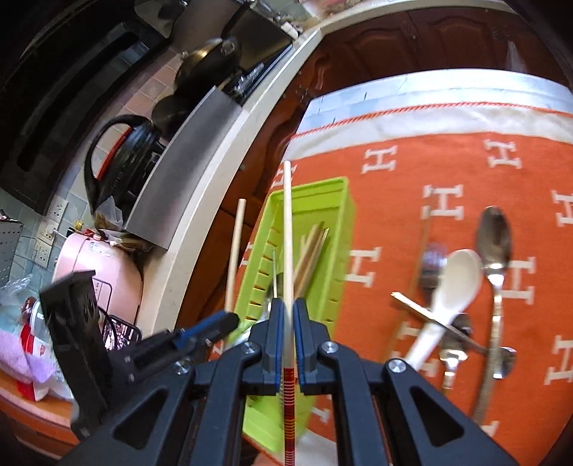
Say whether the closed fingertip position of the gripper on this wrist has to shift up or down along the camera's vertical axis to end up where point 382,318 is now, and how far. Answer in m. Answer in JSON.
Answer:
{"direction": "down", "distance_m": 0.032}

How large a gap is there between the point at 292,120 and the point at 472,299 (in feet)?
1.741

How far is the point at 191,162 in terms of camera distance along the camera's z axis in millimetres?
364

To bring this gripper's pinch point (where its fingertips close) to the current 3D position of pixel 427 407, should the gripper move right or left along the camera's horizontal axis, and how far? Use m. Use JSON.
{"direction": "right", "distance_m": 0.045}

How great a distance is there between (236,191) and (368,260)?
285 millimetres

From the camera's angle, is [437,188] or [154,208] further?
[154,208]

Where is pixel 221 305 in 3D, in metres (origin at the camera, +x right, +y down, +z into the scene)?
(-0.129, 0.114, 0.410)

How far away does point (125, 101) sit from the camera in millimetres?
554

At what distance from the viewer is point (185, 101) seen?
0.565 metres

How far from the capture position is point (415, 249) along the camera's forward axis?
0.193 metres

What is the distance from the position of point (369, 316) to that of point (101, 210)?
0.549 meters

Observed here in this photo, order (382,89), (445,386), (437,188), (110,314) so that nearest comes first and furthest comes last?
(445,386) < (437,188) < (110,314) < (382,89)

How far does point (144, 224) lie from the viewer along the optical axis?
313 mm

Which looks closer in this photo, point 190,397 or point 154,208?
point 190,397

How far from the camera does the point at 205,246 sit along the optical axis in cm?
37.1

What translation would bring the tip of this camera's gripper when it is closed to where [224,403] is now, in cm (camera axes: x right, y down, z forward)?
(-2.0, 1.0, -7.8)

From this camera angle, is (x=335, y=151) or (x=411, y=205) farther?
(x=335, y=151)

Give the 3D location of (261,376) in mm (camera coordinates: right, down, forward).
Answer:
(-9, 46, 68)

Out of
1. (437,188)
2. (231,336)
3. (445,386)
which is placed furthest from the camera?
(231,336)

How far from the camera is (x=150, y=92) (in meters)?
0.622

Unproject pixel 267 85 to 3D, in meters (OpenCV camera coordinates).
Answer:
(-0.046, -0.377, 0.410)

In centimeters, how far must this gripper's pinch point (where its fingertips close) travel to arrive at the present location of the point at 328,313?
8.3

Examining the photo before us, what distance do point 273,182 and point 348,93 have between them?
0.875 ft

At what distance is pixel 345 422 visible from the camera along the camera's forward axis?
4.4 cm

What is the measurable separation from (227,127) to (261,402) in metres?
0.498

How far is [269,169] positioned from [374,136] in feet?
0.809

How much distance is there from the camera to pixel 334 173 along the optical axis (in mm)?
303
